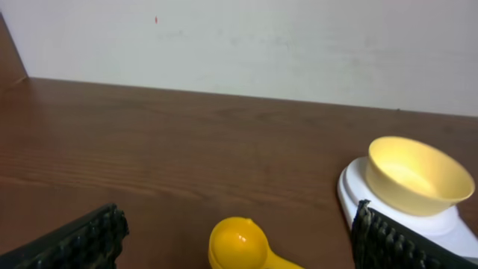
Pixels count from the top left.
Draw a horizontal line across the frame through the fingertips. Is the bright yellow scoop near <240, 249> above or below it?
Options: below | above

below

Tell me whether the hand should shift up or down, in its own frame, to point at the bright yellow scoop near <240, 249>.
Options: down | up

down

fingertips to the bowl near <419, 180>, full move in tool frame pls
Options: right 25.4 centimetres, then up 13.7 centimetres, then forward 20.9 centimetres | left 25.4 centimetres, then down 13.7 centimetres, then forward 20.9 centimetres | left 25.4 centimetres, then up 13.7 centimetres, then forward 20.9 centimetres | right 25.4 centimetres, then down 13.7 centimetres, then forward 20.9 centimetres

right 25.4 centimetres, then down 13.7 centimetres, then forward 20.9 centimetres

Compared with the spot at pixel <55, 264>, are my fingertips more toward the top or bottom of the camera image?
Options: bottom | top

top

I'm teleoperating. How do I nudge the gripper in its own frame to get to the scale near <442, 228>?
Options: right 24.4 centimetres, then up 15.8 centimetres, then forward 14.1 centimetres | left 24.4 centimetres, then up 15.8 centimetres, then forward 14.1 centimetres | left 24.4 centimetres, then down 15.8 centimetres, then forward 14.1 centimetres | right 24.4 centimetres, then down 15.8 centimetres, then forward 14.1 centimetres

right 24.4 centimetres, then down 15.8 centimetres, then forward 14.1 centimetres

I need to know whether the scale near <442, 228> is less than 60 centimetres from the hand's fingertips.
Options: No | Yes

Yes

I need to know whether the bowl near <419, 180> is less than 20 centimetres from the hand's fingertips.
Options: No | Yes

No

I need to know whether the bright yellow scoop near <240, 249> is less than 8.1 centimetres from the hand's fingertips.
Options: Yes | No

No

